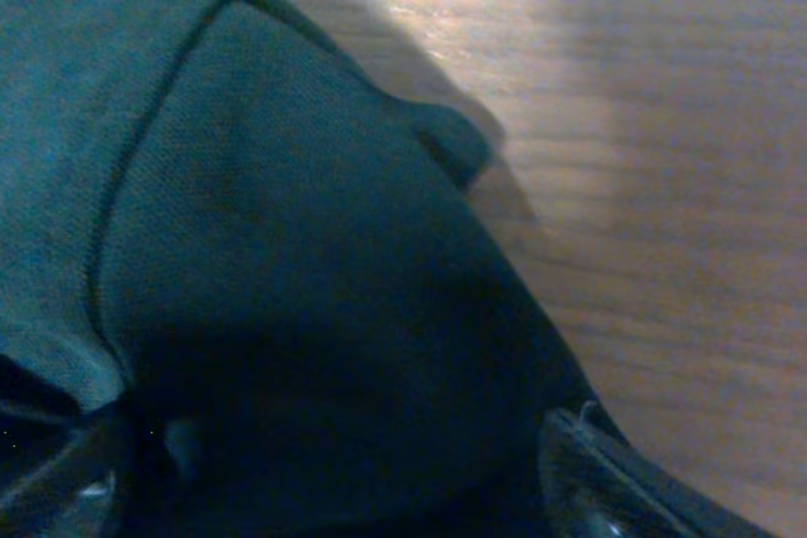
Hand cam up/down from the gripper's centerline for the garment at pixel (160, 195): up
the garment at pixel (160, 195) lateral side vs the fingertips: left
forward gap from the jaw tips along the gripper's axis to the garment at pixel (160, 195) (centimetres): 0.6
